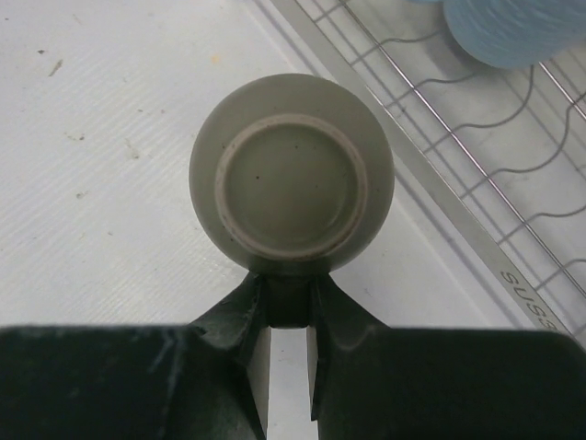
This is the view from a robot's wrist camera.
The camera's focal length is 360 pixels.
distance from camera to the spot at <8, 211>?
26.0 centimetres
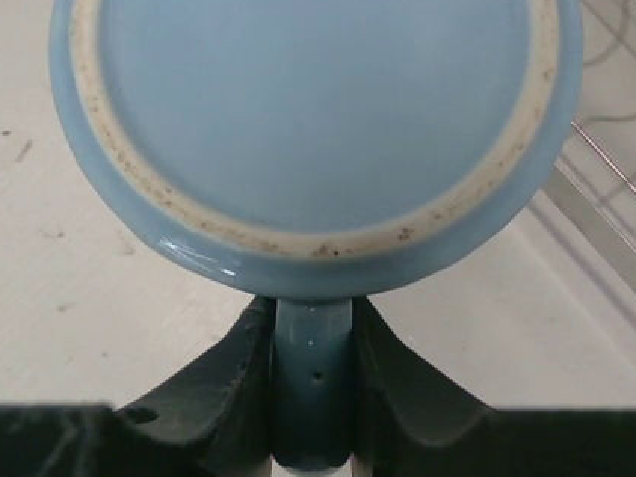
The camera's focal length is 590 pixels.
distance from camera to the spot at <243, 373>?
9.2 centimetres
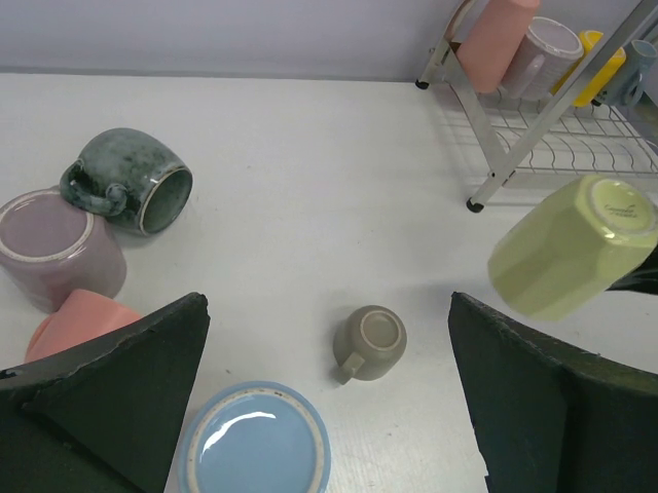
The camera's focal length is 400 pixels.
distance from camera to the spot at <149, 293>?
39.7 centimetres
